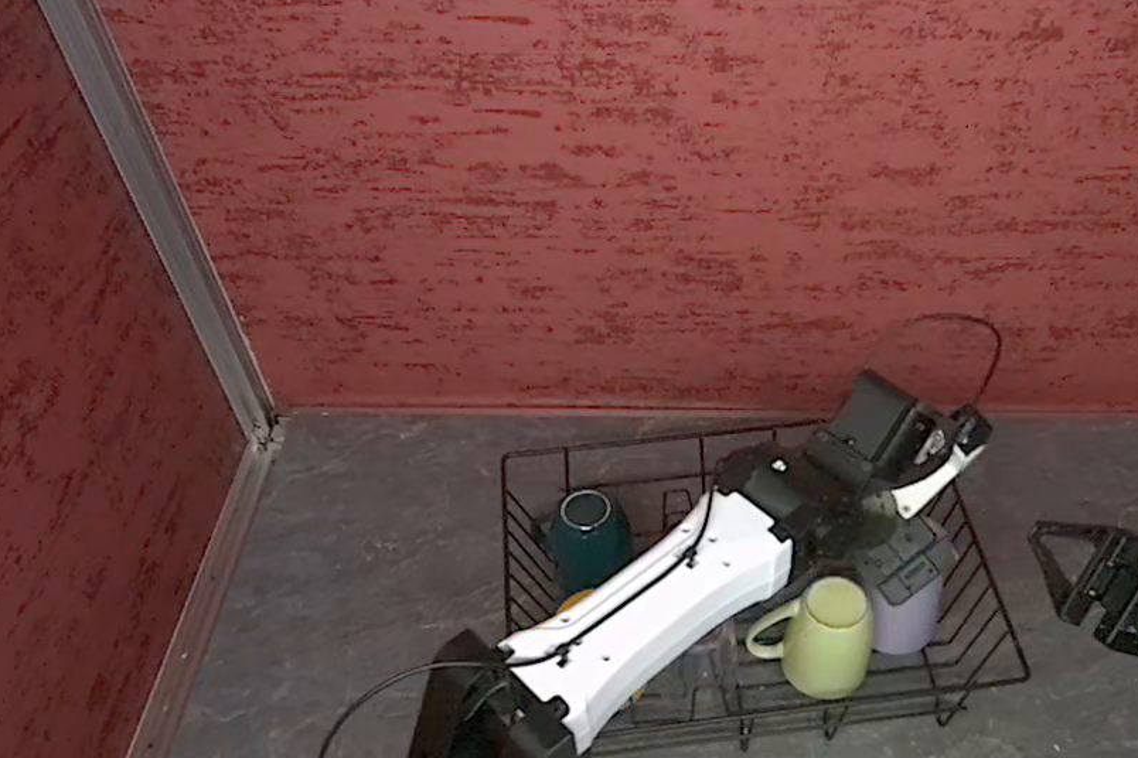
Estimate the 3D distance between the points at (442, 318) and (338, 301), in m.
0.115
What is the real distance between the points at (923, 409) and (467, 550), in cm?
59.7
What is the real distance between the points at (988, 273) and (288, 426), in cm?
84.1
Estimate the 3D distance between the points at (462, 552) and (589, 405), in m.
0.270
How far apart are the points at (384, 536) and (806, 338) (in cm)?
52.3
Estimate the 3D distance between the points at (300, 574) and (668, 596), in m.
0.653
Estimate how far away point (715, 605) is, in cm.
60.5
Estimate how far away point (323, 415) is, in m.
1.238
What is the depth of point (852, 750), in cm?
96.5
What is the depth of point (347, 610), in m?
1.060
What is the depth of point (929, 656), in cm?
100.9
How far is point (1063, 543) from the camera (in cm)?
112.9
